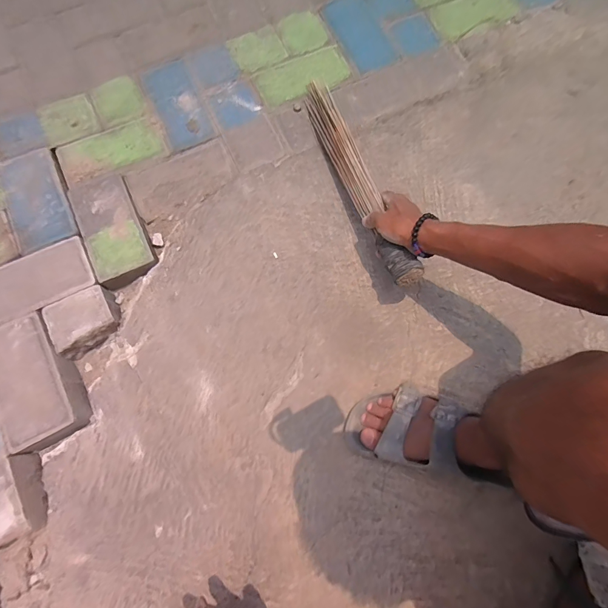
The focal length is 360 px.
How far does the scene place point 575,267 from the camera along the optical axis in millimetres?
358

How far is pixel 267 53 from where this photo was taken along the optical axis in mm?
758

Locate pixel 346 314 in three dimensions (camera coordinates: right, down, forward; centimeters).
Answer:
(7.3, 1.7, 61.7)

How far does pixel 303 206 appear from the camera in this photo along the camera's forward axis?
67.6cm

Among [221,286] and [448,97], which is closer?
[221,286]

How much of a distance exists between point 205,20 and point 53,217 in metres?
0.519

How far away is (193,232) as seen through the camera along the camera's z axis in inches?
26.26

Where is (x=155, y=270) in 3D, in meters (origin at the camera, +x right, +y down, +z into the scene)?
(-0.266, -0.059, 0.647)

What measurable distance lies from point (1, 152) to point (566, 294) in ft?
3.115

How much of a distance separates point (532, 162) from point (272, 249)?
20.69 inches

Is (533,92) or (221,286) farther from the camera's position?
(533,92)

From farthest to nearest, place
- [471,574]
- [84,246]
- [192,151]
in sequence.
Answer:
[192,151], [84,246], [471,574]

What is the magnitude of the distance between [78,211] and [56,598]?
0.611m

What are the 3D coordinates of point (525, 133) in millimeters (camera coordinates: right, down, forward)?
(439, -338, 718)

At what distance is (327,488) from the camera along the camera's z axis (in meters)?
0.545

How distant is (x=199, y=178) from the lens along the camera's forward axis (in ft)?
2.327

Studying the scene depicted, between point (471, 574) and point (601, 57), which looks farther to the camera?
point (601, 57)

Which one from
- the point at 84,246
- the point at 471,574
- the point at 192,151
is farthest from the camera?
the point at 192,151

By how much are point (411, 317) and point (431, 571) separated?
0.368 meters

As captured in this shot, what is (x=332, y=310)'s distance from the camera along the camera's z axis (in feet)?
2.036

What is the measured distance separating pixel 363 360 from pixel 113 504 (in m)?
0.444

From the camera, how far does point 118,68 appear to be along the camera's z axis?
739 mm

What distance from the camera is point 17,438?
0.558 meters
